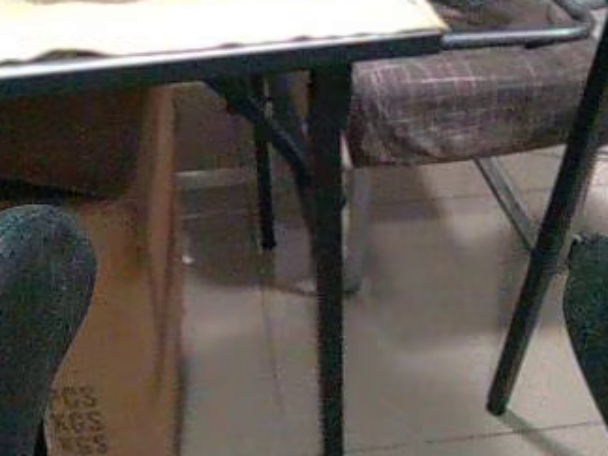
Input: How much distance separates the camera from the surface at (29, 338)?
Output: 8.0 cm
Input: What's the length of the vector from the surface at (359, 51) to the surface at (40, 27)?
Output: 21.3 cm
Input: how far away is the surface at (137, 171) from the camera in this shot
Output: 70.3 cm
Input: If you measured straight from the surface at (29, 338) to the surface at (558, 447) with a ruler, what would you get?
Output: 98.8 cm
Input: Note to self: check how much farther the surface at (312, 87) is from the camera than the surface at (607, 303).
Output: 45.8 cm
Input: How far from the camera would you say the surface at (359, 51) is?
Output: 48.4 cm
